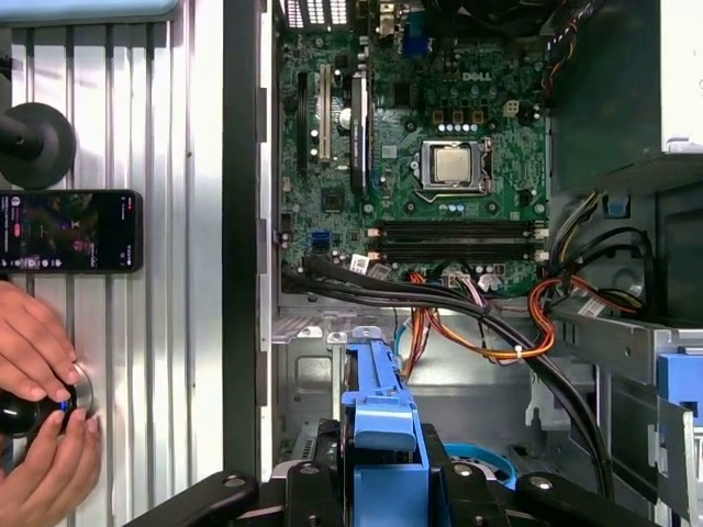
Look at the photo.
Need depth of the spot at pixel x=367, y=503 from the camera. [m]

0.119

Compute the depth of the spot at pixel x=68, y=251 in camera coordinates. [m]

0.407

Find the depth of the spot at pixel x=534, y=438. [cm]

41.0

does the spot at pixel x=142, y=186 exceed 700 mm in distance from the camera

No

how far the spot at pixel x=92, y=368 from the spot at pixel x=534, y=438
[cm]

43.1

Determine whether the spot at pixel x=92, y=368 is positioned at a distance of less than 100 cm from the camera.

Yes

